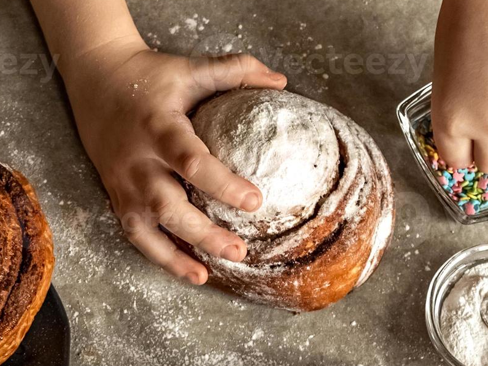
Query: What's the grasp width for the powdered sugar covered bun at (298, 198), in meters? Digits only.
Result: 0.107
